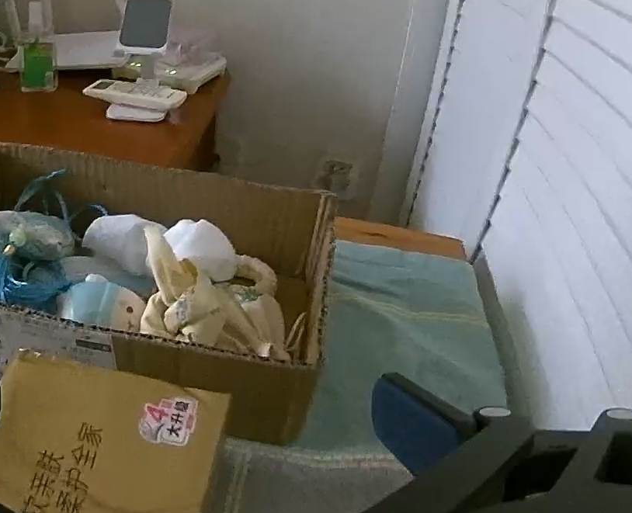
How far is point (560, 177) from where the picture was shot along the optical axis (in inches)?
14.21

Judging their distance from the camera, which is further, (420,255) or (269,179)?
(269,179)

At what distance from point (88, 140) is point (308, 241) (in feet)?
1.299

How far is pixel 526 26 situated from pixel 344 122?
58.3cm

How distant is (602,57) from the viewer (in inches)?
12.12

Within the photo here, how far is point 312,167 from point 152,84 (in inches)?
14.69

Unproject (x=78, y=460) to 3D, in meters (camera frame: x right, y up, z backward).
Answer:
(-0.082, -0.075, -0.187)

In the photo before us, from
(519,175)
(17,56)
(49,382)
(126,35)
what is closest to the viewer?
(49,382)

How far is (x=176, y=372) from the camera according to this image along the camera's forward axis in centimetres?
24.7

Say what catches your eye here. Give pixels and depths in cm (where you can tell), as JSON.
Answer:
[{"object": "white rolled cloth", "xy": [201, 244]}, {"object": "open cardboard box", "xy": [266, 390], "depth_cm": 25.2}]

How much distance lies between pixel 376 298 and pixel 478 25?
475 mm

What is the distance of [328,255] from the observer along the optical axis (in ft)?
0.990

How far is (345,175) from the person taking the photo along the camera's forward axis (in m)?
1.037

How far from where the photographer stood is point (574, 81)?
34.5 cm

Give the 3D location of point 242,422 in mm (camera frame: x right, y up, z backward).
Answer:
(-33, -79, -268)

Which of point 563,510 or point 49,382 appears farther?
point 49,382

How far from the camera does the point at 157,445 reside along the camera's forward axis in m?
0.201

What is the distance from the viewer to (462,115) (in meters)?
0.738
